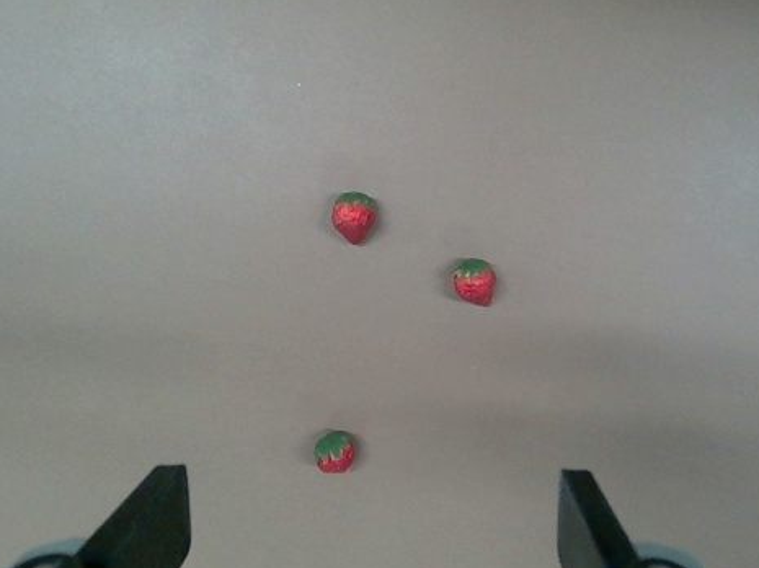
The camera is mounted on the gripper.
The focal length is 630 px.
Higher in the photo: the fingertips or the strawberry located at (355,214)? the strawberry located at (355,214)
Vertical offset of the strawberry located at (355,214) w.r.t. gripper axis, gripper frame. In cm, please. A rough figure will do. 5 up
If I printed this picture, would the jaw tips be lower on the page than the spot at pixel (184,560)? no
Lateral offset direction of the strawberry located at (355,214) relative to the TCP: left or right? left
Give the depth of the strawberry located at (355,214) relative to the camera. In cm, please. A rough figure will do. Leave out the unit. 46
